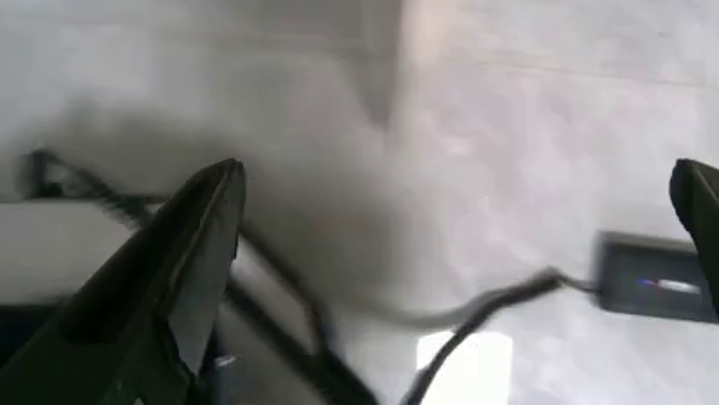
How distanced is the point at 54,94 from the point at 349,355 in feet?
1.768

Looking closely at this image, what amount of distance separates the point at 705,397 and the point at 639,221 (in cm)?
27.7

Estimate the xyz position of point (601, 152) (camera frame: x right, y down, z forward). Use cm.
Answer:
(34.7, -7.3, 78.2)

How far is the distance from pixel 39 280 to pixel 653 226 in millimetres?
744

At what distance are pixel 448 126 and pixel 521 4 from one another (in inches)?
8.10

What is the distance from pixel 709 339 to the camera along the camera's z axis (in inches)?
30.67

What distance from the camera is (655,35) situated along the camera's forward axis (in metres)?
0.783

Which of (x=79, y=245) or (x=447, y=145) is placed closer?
(x=79, y=245)

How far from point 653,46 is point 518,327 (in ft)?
1.485

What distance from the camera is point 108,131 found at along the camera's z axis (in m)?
0.817

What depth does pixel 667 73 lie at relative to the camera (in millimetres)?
781

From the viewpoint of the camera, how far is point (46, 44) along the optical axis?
82.4 centimetres

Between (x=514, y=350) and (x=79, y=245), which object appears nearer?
(x=79, y=245)

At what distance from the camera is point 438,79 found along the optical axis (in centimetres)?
79.0

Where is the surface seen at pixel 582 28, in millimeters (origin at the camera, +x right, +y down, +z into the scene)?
(322, -251, 786)

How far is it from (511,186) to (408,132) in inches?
6.39

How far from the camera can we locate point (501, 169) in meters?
0.785

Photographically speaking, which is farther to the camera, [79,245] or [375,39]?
[375,39]

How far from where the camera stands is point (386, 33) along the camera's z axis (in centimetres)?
79.5

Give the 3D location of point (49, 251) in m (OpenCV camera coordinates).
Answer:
(-0.279, 0.043, 0.551)

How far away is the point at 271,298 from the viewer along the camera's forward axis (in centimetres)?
56.1
